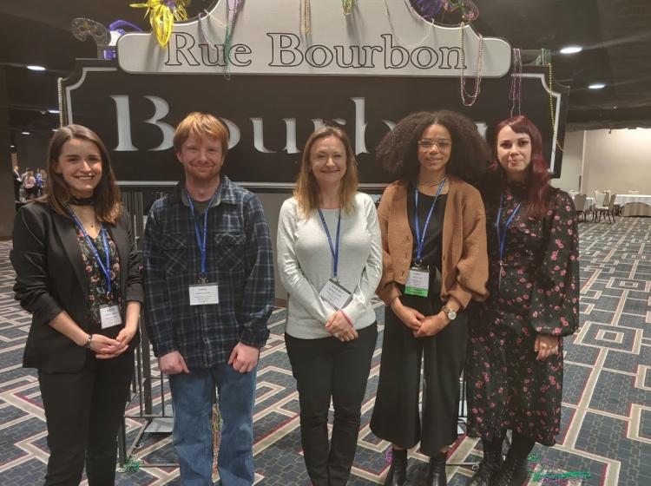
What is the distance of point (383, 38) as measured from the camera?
2107 mm

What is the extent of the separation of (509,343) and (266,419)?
5.06 ft

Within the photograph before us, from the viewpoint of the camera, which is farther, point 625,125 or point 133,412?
point 625,125

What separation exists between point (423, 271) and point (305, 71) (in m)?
1.08

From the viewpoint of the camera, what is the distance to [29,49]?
6219mm

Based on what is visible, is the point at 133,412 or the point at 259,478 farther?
the point at 133,412

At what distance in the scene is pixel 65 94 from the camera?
6.82 feet

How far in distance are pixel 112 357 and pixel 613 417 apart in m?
2.82

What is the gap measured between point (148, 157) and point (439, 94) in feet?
4.60

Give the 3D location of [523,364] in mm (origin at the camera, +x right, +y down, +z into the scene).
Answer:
(819, 500, 1896)

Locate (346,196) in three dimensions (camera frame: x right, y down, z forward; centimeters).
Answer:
(8, -18, 176)

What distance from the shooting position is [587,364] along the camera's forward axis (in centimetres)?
356

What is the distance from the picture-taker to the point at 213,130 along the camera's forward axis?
1.59m

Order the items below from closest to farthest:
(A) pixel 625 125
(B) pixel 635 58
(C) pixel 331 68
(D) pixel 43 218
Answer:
1. (D) pixel 43 218
2. (C) pixel 331 68
3. (B) pixel 635 58
4. (A) pixel 625 125

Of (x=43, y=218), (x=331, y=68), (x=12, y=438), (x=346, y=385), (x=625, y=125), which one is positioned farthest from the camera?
(x=625, y=125)

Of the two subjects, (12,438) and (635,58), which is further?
(635,58)

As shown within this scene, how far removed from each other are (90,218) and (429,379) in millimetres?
1426

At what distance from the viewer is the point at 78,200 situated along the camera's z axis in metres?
1.55

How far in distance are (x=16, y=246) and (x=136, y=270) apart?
0.37 meters

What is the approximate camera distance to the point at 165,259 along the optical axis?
1629 millimetres

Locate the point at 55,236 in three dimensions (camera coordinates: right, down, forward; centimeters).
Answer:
(-86, -2, 146)

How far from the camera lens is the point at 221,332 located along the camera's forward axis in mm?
1654

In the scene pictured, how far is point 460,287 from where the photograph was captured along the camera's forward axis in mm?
1800
